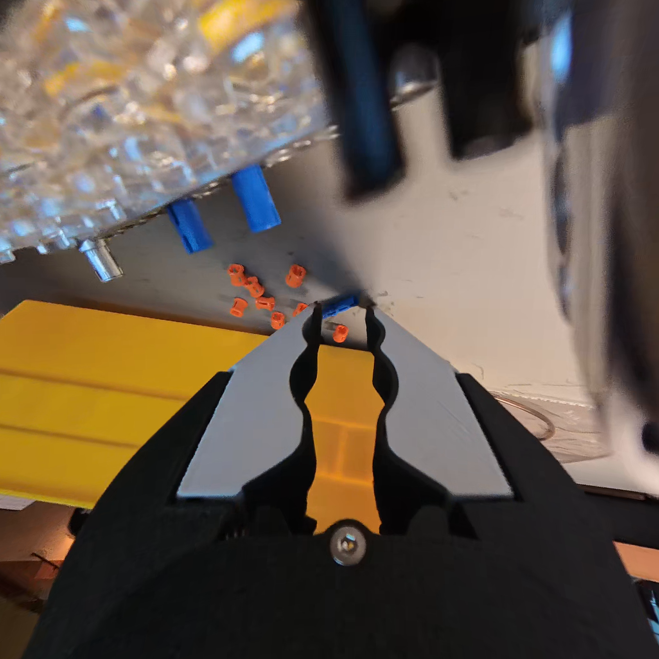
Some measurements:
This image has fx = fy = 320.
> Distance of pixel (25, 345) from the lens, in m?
Roughly 0.182 m.
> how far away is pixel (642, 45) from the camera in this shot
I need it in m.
Roughly 0.060 m.
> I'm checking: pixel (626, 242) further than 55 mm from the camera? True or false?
True.
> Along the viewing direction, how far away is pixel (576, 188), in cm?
Roughly 8.4 cm.
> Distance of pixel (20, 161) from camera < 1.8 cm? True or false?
False.
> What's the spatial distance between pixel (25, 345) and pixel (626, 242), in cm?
Roughly 27.4 cm.
